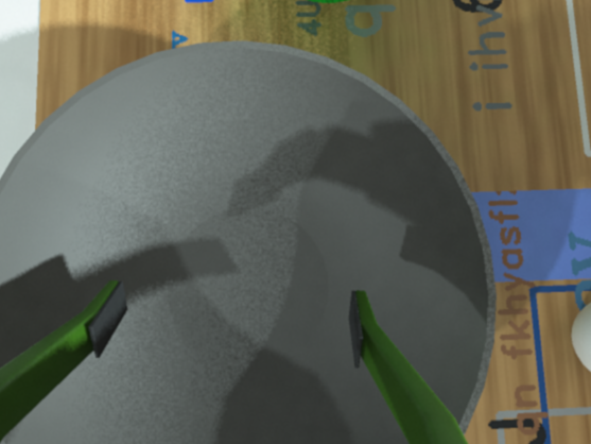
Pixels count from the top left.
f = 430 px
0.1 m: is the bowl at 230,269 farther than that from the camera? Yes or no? yes
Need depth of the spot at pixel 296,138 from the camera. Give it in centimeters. 20.3 cm
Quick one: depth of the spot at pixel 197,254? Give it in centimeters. 21.3 cm
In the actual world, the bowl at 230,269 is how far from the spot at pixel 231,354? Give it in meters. 0.040 m
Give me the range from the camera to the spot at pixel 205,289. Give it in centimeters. 21.1 cm
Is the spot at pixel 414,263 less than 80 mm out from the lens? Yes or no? no
